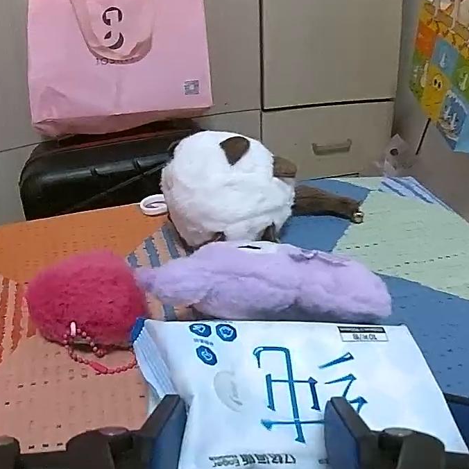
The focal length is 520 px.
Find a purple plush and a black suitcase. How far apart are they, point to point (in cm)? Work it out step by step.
Purple plush: at (233, 281), depth ≈ 23.2 cm
Black suitcase: at (87, 171), depth ≈ 81.2 cm
Gap across the image ≈ 32.6 cm
Depth gap = 81.2 - 23.2 = 58.0 cm
Distance = √(gap across the image² + depth gap²) = √(32.6² + 58.0²) = 66.5 cm
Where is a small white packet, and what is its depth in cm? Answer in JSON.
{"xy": [256, 384], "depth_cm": 17.3}
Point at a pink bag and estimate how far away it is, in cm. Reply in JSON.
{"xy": [117, 55], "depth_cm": 80.2}
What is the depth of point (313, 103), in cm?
111.1
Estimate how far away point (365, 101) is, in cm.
115.0
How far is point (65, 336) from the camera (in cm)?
24.5
